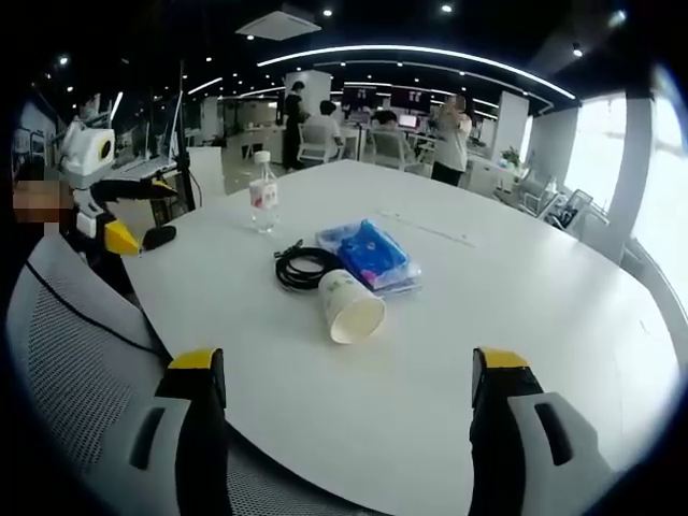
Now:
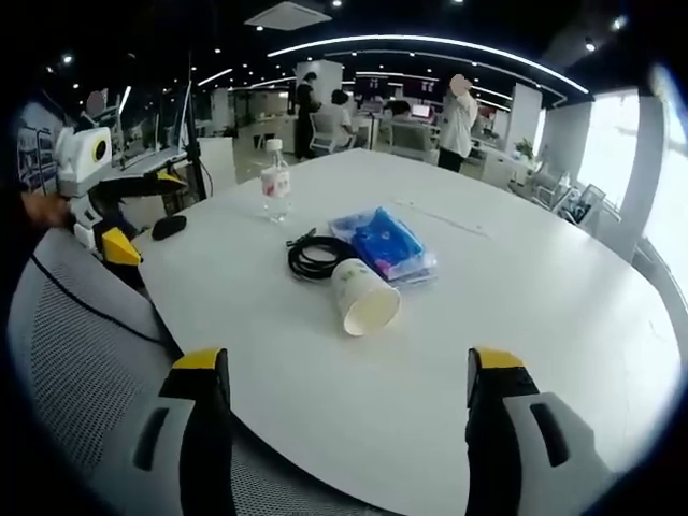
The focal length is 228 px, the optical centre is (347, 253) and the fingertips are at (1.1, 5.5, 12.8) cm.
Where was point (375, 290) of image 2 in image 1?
[360, 300]
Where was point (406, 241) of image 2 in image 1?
[391, 251]
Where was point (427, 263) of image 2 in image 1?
[411, 273]
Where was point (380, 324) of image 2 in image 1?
[365, 332]
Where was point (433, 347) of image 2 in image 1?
[420, 354]
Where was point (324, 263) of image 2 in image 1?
[310, 274]
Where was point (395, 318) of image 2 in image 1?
[380, 327]
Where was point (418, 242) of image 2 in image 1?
[403, 252]
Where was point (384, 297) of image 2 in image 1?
[369, 306]
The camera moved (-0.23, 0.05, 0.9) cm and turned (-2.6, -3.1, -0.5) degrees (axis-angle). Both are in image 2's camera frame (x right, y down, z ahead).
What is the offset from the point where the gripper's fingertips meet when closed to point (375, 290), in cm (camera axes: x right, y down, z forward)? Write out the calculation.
Match in image 1: (360, 300)
Lens distortion: small
With the camera's turn undone = (360, 300) rotated by (2.6, 3.1, 0.5) degrees = (372, 290)
Shift in x = 372 - 375 = -3 px, too small to triangulate
Depth by eye: about 24.3 cm
Right of the camera = (x - centre x) * depth / focal length = (375 - 347) * 24.3 / 228 = 3.0 cm
Down from the camera = (y - centre y) * depth / focal length = (290 - 253) * 24.3 / 228 = 3.9 cm
From the fingertips = (right, down, depth) - fingertips = (3.0, 3.9, 24.3) - (1.1, 5.5, 12.8) = (1.9, -1.6, 11.5) cm
Would closing now pinch that exact spot? no
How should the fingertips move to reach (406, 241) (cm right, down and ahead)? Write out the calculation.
Match in image 1: (391, 251)
Lens distortion: small
With the camera's turn undone = (391, 251) rotated by (2.6, 3.1, 0.5) degrees = (404, 241)
Shift in x = 404 - 406 = -2 px, too small to triangulate
Depth by eye: about 35.3 cm
Right of the camera: about 9.4 cm
Down from the camera: about -2.0 cm
From the fingertips = (right, down, depth) - fingertips = (9.4, -2.0, 35.3) - (1.1, 5.5, 12.8) = (8.3, -7.5, 22.5) cm
Would closing now pinch that exact spot? no
